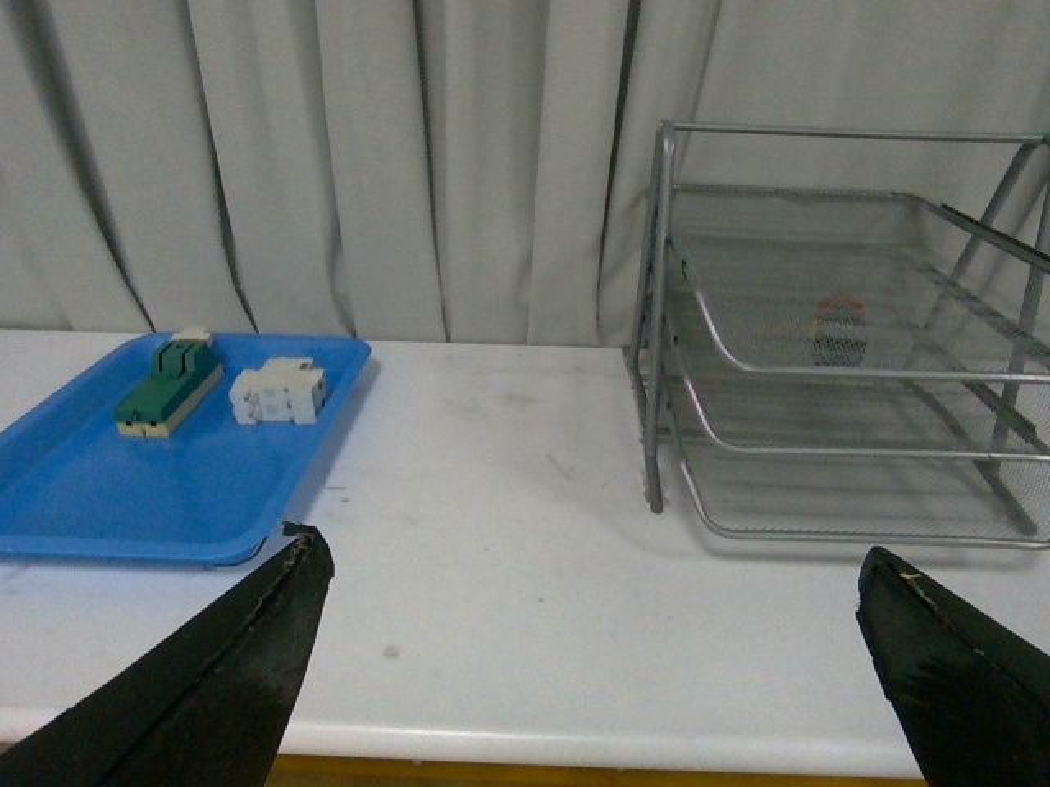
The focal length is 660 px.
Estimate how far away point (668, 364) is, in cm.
57.5
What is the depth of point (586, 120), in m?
0.59
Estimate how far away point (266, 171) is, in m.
0.64
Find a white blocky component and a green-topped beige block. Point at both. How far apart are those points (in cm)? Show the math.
White blocky component: pixel (279, 395), depth ≈ 58.6 cm
Green-topped beige block: pixel (166, 387), depth ≈ 59.5 cm
Offset across the image ≈ 10.8 cm
Depth offset = 59.5 − 58.6 = 0.9 cm
Distance = √(offset across the image² + depth offset²) = √(10.8² + 0.9²) = 10.8 cm
